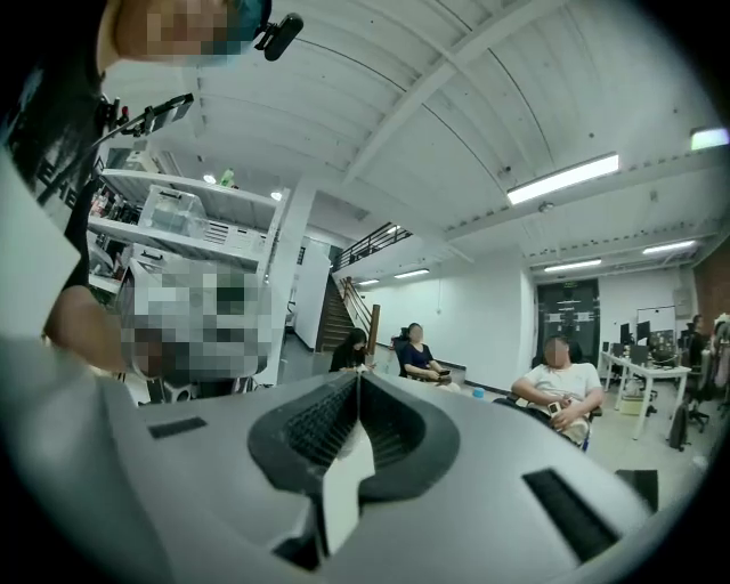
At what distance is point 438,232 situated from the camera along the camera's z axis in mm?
2830

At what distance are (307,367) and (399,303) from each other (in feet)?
11.409

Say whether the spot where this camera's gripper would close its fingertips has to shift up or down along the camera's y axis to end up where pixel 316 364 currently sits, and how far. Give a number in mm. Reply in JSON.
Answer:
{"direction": "down", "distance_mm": 1350}

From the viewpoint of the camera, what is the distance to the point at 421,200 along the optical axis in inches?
89.77

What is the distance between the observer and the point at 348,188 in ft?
6.649

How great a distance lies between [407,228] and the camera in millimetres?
2617

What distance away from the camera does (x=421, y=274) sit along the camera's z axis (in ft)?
16.048

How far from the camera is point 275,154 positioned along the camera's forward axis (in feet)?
5.217

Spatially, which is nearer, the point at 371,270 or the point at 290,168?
the point at 290,168

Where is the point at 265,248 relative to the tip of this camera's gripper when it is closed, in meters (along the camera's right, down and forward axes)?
(-0.654, -0.335, 0.955)

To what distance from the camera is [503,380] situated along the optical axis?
8.206ft

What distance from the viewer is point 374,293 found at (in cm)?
658.4

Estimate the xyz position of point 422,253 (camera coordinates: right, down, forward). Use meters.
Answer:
(1.380, -0.831, 3.817)

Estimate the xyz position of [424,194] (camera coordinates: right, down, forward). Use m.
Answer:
(0.863, -1.326, 2.146)

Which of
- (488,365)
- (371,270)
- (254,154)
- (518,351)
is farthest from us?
(371,270)

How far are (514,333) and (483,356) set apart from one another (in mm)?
797

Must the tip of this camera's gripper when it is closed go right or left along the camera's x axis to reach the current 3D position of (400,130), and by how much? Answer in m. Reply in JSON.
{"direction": "right", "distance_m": 0.378}

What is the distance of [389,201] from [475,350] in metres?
3.357

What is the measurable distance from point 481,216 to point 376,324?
3320 mm

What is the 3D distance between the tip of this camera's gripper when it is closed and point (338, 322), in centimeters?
454.8

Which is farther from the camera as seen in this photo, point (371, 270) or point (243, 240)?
point (371, 270)

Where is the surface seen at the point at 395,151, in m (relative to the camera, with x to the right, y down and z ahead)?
(0.353, -1.511, 1.565)

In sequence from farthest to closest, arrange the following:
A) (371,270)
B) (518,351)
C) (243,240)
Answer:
(371,270) > (518,351) > (243,240)

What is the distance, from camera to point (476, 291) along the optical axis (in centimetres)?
339.7

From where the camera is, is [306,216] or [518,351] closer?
[306,216]

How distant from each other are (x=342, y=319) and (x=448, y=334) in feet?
9.061

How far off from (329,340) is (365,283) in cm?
224.9
